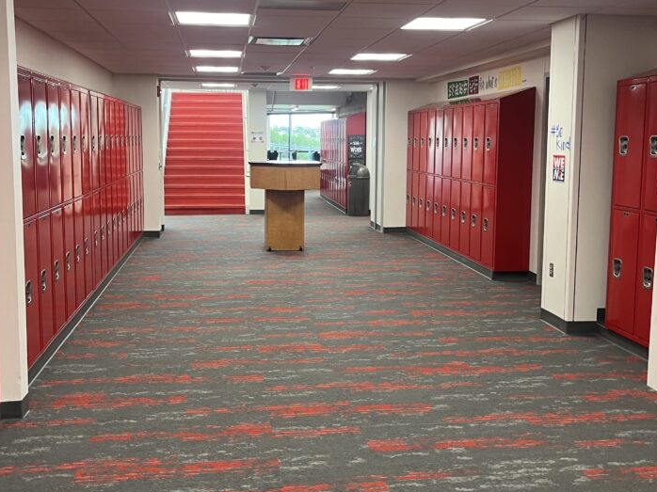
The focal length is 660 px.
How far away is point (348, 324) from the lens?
6212mm

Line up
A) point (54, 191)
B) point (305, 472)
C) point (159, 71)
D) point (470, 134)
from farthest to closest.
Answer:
point (159, 71), point (470, 134), point (54, 191), point (305, 472)

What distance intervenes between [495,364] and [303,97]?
1706cm

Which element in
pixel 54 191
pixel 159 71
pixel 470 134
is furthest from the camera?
pixel 159 71

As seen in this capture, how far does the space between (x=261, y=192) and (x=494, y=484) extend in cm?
1236

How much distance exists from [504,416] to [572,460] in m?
0.62

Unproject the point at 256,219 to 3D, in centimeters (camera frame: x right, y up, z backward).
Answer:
(-155, 57, -1417)

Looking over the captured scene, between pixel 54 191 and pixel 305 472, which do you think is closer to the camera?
pixel 305 472

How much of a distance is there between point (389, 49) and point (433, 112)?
2833 mm

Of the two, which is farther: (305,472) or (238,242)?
(238,242)

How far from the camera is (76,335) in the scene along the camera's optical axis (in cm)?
576

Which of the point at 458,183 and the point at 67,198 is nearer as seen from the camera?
the point at 67,198

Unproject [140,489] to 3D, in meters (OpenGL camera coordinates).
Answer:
(-0.90, -1.17, -3.23)

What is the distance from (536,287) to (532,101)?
223 cm

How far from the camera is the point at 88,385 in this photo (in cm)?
460

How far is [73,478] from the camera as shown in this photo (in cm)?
333

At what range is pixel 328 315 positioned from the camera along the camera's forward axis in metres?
6.50

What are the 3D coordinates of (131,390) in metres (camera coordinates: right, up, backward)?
(-1.33, -0.98, -4.51)

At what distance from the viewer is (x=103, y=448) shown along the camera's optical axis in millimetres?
3666

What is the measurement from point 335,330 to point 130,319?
1.96 meters

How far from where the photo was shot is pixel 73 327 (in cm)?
592

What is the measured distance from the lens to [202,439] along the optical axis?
3.78 metres

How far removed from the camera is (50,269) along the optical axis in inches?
202
